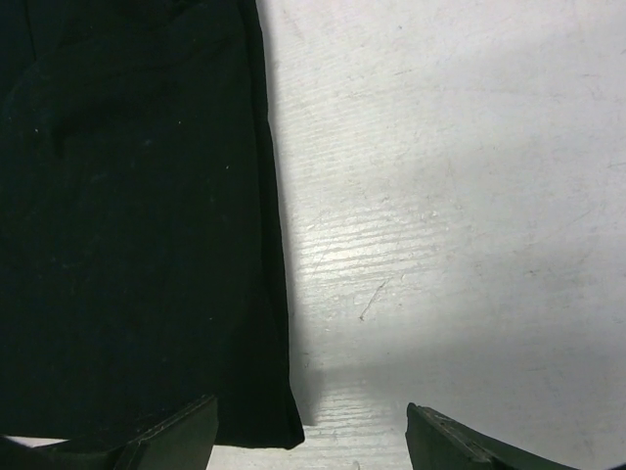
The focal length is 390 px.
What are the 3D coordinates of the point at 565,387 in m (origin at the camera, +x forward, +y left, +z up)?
(0.149, -0.100, -0.060)

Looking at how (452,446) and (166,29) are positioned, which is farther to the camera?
(166,29)

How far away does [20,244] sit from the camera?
0.797 feet

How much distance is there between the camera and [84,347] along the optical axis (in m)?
0.22

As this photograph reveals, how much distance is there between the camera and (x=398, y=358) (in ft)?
0.56

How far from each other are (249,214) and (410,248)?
78mm

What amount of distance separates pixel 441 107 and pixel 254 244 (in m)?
0.11

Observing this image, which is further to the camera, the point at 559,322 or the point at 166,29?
the point at 166,29

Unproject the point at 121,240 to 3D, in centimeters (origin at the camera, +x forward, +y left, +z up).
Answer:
(21.4, 10.6, -0.4)

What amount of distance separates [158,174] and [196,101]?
1.75 inches

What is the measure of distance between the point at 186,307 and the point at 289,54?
0.14 meters

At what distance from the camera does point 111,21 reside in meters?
0.23

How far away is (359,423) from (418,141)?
0.427 ft

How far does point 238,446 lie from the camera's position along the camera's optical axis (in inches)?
7.34

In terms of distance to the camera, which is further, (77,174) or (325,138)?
(77,174)

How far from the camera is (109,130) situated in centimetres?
22.3

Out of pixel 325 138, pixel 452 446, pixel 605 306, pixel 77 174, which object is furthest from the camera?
pixel 77 174

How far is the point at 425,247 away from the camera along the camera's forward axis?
169mm

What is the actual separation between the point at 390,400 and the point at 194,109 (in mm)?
175

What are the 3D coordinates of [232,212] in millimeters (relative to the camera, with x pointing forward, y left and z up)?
(192, 39, 10)

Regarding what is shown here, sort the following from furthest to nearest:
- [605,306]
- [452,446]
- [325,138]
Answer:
[325,138] > [605,306] > [452,446]

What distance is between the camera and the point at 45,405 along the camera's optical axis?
228 millimetres

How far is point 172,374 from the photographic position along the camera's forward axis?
0.20 metres
